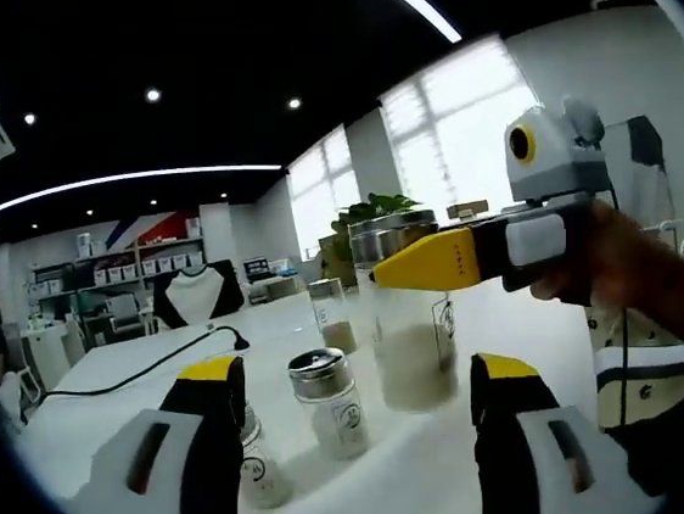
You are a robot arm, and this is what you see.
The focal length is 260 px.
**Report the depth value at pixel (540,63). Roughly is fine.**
Approx. 4 ft

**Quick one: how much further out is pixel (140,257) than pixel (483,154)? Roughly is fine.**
Approx. 6 ft

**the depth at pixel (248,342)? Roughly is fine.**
Approx. 2 ft

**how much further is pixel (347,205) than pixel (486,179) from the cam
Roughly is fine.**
Approx. 5 ft

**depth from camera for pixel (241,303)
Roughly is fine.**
Approx. 4 ft

